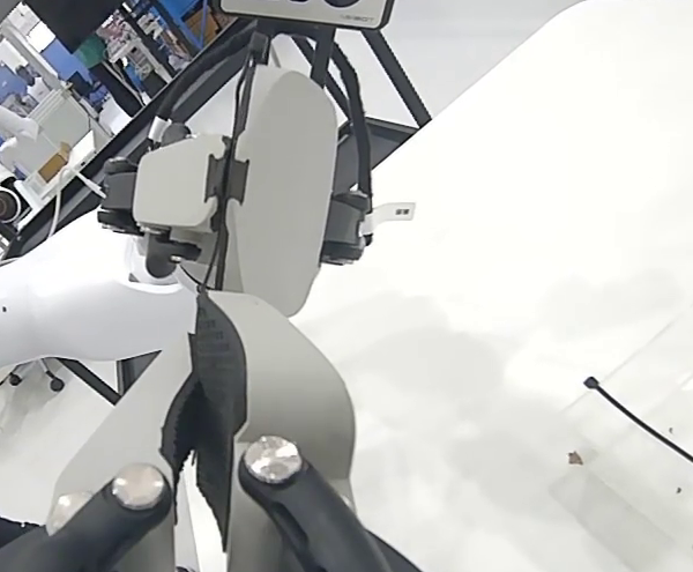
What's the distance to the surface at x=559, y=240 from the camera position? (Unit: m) The depth of the surface at x=559, y=240 is 0.420 metres.
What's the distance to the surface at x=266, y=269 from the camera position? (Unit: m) The depth of the surface at x=266, y=269 is 0.146 metres.
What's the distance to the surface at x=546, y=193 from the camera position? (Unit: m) The depth of the surface at x=546, y=193 is 0.459 metres.
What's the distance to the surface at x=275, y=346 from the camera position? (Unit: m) The depth of the surface at x=275, y=346 is 0.091 metres.
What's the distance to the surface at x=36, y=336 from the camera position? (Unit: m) The depth of the surface at x=36, y=336 is 0.344 metres.
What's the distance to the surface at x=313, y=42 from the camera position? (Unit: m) The depth of the surface at x=313, y=42 is 0.244 metres.
